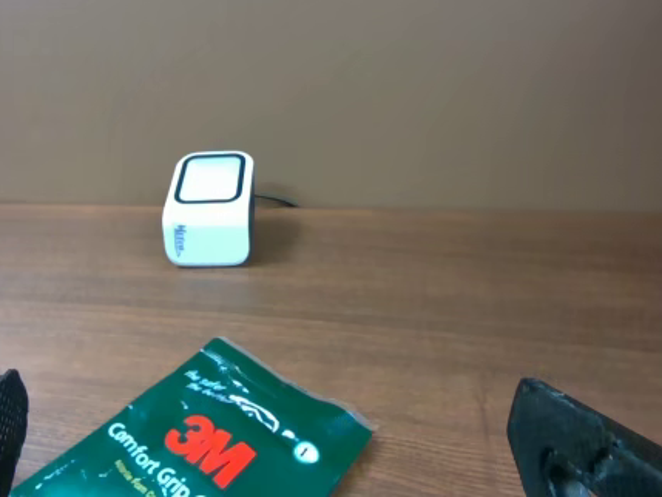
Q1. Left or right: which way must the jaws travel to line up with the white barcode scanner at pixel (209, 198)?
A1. left

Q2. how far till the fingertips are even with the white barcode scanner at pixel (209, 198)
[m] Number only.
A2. 0.411

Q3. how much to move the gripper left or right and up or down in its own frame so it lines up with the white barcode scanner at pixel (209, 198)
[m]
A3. left by 0.065, down by 0.127

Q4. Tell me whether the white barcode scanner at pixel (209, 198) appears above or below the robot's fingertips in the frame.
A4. above

